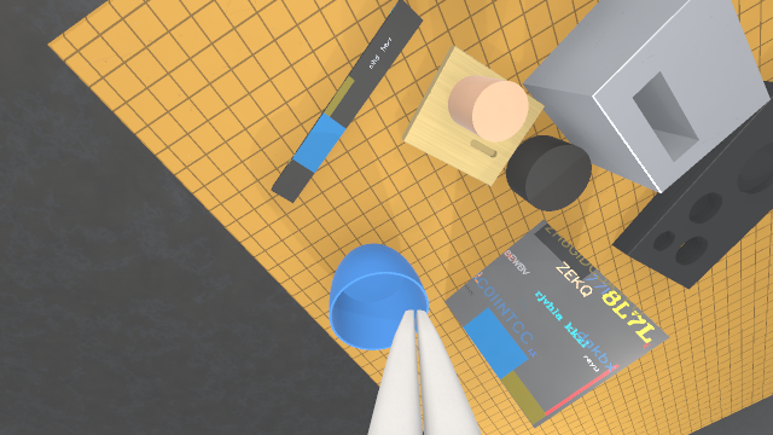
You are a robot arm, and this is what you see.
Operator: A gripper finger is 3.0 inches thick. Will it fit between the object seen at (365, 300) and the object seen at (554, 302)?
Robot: no
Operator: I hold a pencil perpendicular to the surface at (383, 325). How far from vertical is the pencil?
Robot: roughly 85°
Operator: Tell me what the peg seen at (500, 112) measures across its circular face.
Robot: roughly 1.2 inches
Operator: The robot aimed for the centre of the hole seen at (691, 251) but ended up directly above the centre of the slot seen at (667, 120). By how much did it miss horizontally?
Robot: roughly 7.0 inches
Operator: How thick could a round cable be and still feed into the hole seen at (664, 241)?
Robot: roughly 0.8 inches
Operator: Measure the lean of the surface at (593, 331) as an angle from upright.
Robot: roughly 31°
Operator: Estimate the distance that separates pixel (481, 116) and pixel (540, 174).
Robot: roughly 2.9 inches
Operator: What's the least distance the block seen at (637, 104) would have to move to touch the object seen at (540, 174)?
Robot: roughly 0.2 inches
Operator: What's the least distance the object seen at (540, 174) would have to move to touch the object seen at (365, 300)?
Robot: roughly 3.6 inches
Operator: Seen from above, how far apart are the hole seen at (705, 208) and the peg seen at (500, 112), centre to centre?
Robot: roughly 8.8 inches
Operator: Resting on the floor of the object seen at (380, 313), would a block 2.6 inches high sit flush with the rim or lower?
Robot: no
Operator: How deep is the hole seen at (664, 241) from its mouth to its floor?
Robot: roughly 0.3 inches
